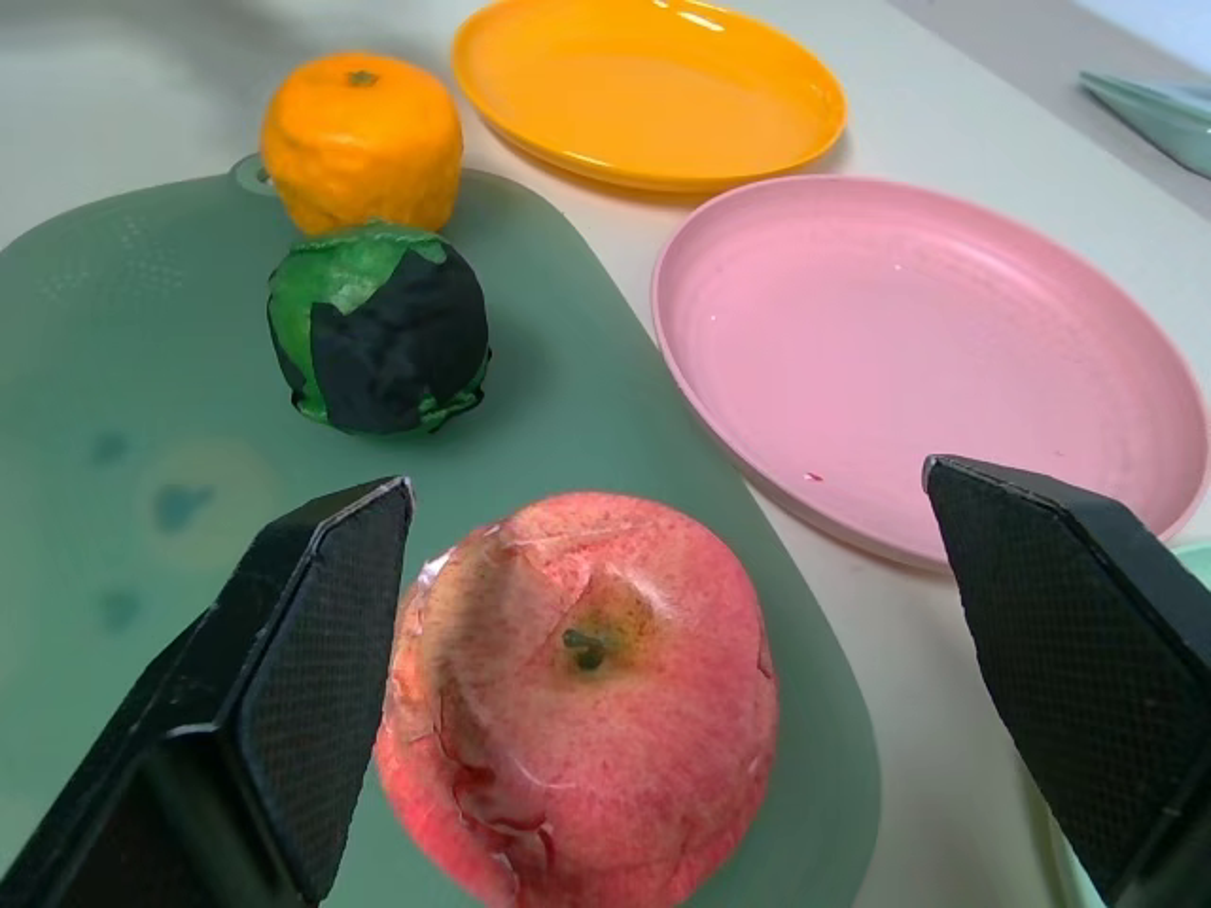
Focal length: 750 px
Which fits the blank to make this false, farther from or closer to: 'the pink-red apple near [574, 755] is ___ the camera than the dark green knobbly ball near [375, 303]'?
farther from
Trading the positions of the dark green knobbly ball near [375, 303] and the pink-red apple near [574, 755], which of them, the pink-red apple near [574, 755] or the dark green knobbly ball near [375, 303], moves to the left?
the pink-red apple
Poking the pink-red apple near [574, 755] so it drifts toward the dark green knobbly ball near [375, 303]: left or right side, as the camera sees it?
right
